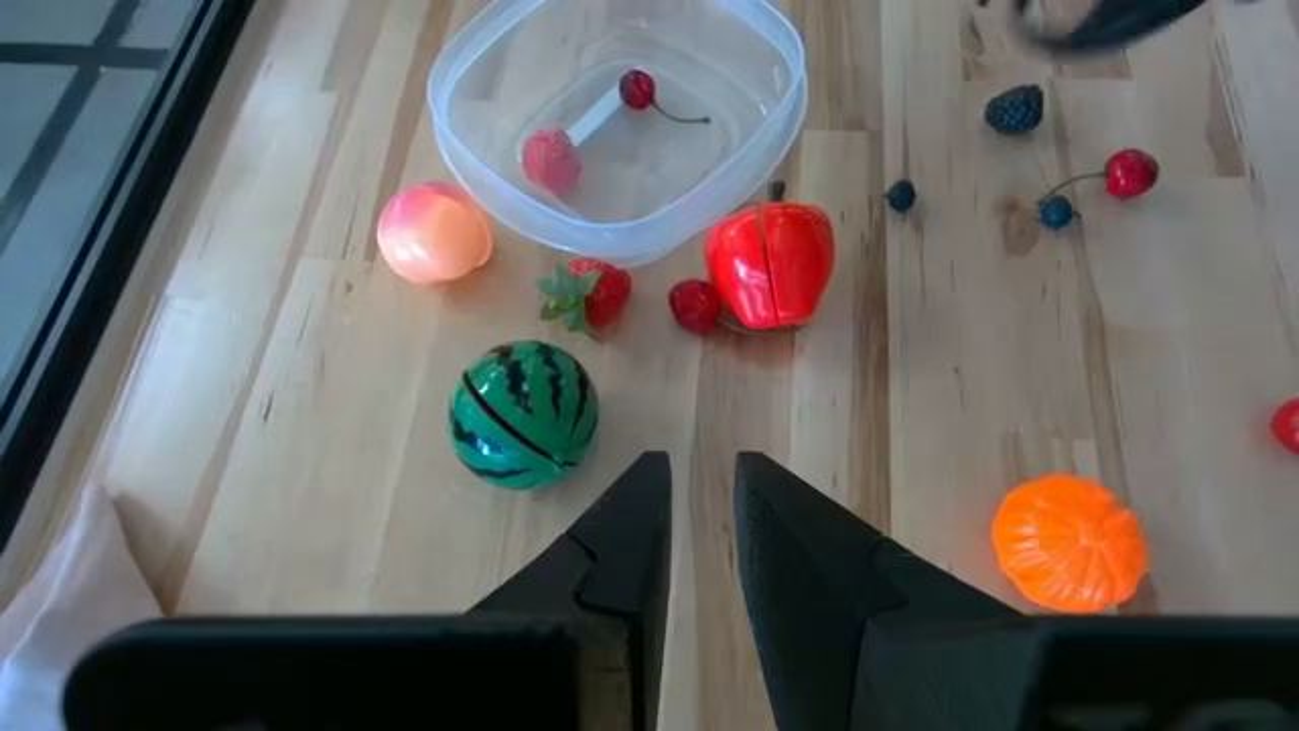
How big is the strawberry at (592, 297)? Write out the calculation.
Physical size ≈ 4.1 cm
Opposite edges: (539, 280), (621, 307)
Size in the image = sqrt((621 - 539)^2 + (307 - 280)^2) = 86 px
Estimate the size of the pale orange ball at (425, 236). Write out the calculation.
Physical size ≈ 5.1 cm
Opposite edges: (384, 257), (479, 210)
Size in the image = sqrt((479 - 384)^2 + (257 - 210)^2) = 106 px
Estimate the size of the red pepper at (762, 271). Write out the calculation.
Physical size ≈ 5.6 cm
Opposite edges: (723, 300), (829, 224)
Size in the image = sqrt((829 - 723)^2 + (300 - 224)^2) = 130 px
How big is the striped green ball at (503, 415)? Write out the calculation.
Physical size ≈ 5.9 cm
Opposite edges: (449, 415), (597, 415)
Size in the image = 597 - 449 = 148 px
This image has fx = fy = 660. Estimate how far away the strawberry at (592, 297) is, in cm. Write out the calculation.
Distance from the camera = focal length * physical size / size in the image = 660 * 4.1 / 86 = 31.5 cm
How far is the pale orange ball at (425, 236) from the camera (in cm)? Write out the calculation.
Distance from the camera = focal length * physical size / size in the image = 660 * 5.1 / 106 = 31.8 cm
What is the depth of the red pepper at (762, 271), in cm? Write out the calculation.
Distance from the camera = focal length * physical size / size in the image = 660 * 5.6 / 130 = 28.4 cm
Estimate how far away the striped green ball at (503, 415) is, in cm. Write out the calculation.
Distance from the camera = focal length * physical size / size in the image = 660 * 5.9 / 148 = 26.3 cm
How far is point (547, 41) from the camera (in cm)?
39.8
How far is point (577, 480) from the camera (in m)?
0.297
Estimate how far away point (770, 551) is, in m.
0.085
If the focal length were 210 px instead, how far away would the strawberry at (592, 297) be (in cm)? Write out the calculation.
Distance from the camera = focal length * physical size / size in the image = 210 * 4.1 / 86 = 10.0 cm
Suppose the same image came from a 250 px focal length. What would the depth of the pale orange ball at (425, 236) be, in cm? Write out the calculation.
Distance from the camera = focal length * physical size / size in the image = 250 * 5.1 / 106 = 12.0 cm
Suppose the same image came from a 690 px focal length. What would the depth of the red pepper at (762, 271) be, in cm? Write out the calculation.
Distance from the camera = focal length * physical size / size in the image = 690 * 5.6 / 130 = 29.7 cm
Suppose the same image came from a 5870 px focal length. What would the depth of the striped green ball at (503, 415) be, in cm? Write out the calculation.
Distance from the camera = focal length * physical size / size in the image = 5870 * 5.9 / 148 = 234.0 cm
